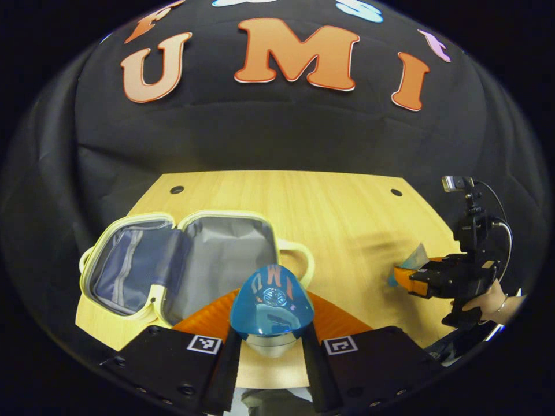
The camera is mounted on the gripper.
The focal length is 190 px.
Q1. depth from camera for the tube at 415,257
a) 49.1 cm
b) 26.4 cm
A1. b

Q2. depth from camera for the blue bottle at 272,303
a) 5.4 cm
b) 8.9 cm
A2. b

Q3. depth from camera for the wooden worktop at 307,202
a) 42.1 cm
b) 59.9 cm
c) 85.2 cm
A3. b

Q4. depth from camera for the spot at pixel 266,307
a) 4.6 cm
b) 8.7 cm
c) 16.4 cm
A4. b

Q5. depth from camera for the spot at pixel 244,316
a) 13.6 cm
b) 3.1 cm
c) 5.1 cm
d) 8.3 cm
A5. d

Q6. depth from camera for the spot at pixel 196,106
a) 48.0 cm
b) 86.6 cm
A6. a

